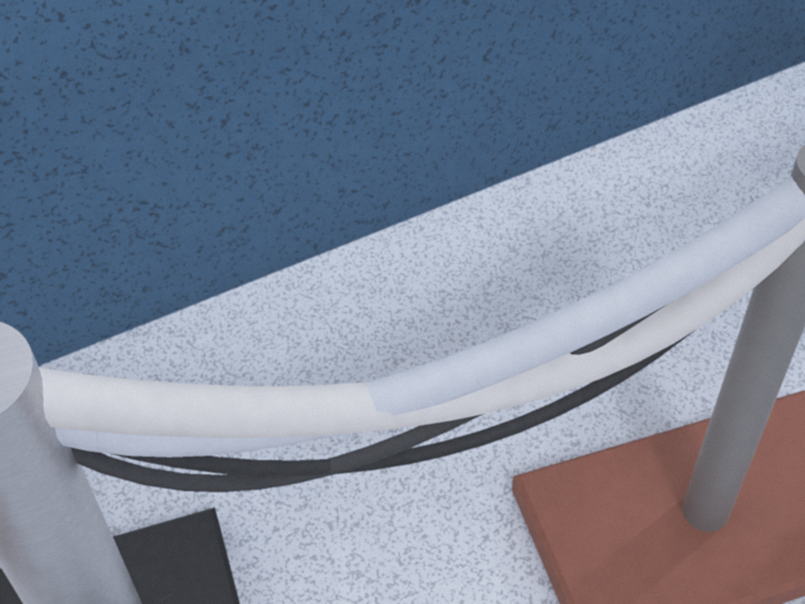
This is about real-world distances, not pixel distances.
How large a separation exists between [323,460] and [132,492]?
6.36 inches

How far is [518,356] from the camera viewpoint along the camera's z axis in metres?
0.33

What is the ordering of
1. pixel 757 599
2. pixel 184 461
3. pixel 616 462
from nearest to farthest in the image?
pixel 184 461, pixel 757 599, pixel 616 462

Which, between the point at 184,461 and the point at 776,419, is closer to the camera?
the point at 184,461

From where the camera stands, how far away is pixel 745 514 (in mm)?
458

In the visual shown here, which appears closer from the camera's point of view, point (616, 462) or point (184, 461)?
point (184, 461)

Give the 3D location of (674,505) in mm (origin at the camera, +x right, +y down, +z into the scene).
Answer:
(100, 75, 461)

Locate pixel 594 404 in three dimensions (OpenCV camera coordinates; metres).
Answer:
(0.078, 0.042, 0.507)

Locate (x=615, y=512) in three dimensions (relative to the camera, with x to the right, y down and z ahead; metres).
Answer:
(0.078, 0.078, 0.460)

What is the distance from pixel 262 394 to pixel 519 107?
530 mm

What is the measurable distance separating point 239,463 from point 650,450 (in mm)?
198

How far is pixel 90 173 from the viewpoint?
2.231 feet

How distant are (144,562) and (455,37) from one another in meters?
0.40

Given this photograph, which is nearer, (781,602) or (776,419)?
(781,602)

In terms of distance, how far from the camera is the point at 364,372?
519mm

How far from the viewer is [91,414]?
28.9cm

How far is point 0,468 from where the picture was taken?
28.0cm

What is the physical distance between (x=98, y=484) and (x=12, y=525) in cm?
19.2

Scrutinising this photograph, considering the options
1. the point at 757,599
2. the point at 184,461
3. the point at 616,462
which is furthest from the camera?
the point at 616,462

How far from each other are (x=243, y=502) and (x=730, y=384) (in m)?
0.20

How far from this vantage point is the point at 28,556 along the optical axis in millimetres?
312

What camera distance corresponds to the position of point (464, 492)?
48.3 cm

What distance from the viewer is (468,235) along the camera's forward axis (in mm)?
563
